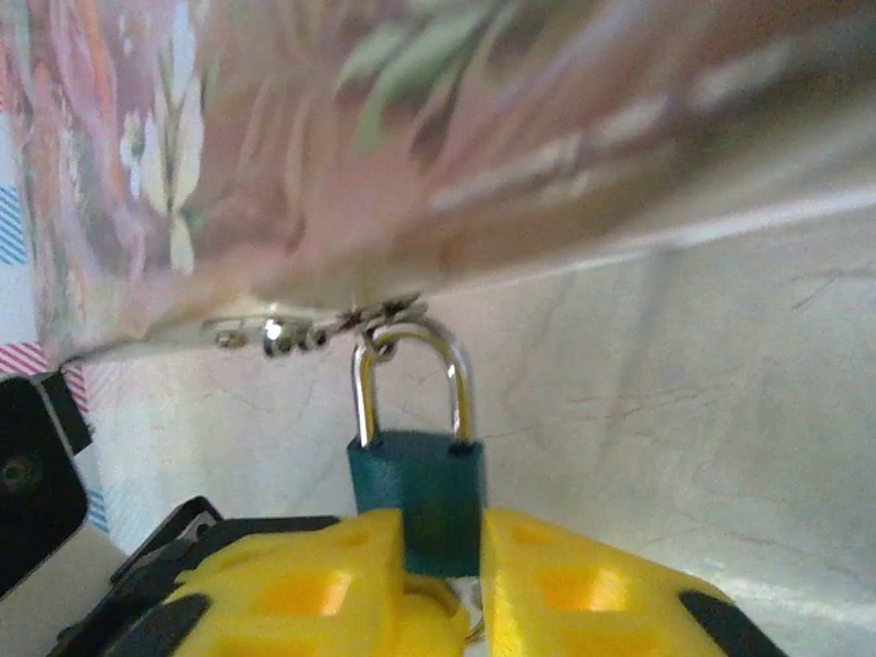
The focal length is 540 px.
Figure out the distance from the fingertips to the padlock @ (420, 472). Report lengths in millimetres. Leave out the unit. 11
